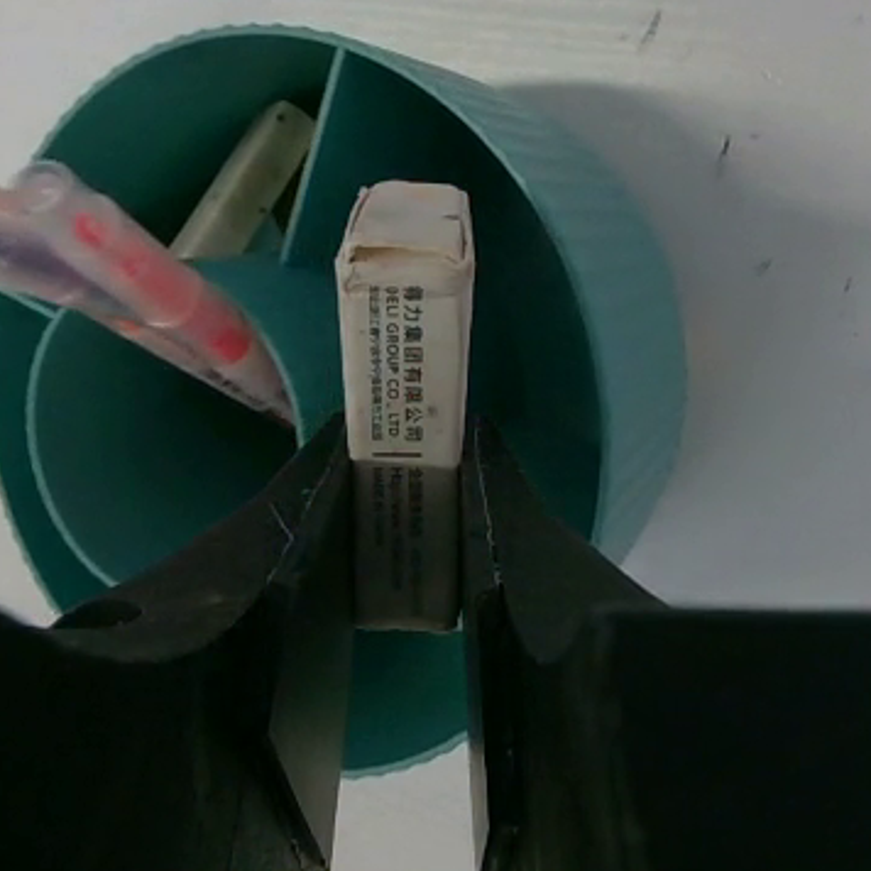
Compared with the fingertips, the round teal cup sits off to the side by 0.061 m left.
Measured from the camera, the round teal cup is 0.196 m away.
